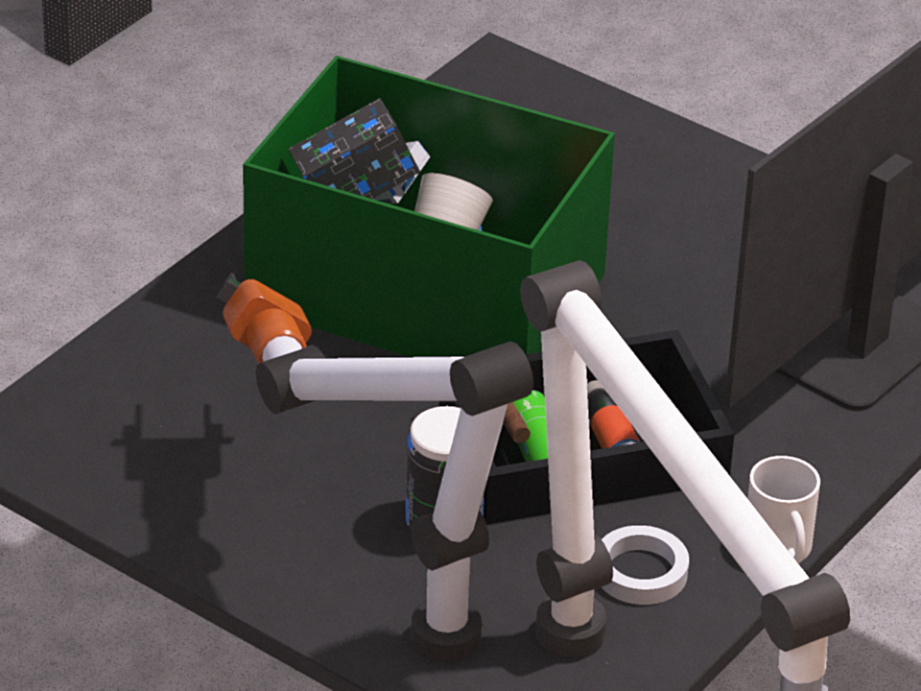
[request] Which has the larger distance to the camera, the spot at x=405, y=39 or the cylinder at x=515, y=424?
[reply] spot at x=405, y=39
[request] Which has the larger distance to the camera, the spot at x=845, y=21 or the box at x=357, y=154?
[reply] spot at x=845, y=21
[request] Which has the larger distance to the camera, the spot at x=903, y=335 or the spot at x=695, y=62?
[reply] spot at x=695, y=62
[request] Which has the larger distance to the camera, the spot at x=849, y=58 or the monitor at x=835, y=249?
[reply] spot at x=849, y=58
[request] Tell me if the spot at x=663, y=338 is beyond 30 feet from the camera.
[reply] no
